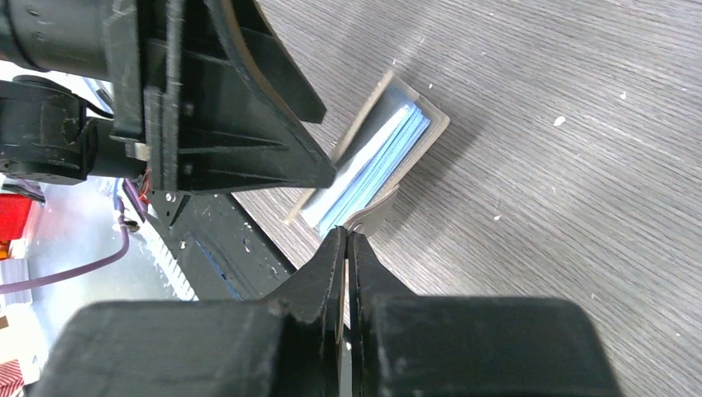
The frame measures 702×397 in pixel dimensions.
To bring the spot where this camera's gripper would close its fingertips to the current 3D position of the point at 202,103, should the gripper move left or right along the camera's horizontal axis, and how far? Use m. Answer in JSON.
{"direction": "left", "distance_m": 0.058}

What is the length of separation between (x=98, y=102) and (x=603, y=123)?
597 millimetres

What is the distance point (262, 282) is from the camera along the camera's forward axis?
31.3 cm

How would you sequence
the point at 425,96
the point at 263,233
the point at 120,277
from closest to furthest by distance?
the point at 425,96 → the point at 263,233 → the point at 120,277

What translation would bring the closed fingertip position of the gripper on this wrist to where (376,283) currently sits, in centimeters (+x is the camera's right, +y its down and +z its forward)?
(0.9, 0.4, -5.9)

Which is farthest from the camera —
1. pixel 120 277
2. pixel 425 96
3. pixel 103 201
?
pixel 103 201

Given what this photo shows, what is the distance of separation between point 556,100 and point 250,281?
0.890 ft

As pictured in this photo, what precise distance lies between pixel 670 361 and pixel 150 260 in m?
0.454

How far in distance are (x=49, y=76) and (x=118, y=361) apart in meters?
0.735

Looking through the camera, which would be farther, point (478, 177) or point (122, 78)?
point (478, 177)

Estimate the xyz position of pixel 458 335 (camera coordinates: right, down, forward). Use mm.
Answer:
(9, 12, 32)

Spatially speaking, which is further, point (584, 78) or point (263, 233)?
point (263, 233)

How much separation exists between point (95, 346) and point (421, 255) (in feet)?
0.701

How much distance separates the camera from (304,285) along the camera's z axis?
0.290 feet

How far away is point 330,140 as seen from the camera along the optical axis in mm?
278

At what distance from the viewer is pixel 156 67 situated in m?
0.136

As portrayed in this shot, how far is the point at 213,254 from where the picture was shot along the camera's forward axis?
1.151 feet

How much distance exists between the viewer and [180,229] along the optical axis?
0.378m

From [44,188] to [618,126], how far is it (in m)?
0.801

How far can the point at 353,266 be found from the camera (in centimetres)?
10.5

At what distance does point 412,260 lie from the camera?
23.7 centimetres

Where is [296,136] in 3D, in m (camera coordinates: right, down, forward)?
(-0.026, -0.029, 0.164)

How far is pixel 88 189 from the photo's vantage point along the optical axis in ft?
1.692

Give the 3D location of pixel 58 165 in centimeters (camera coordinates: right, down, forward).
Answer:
(-26.6, -3.1, 32.0)

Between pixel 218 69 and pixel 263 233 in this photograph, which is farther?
pixel 263 233

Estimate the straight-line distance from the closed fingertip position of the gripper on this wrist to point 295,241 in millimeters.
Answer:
152

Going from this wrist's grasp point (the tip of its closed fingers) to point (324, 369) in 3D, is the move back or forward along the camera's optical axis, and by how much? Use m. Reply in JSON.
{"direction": "back", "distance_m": 0.092}
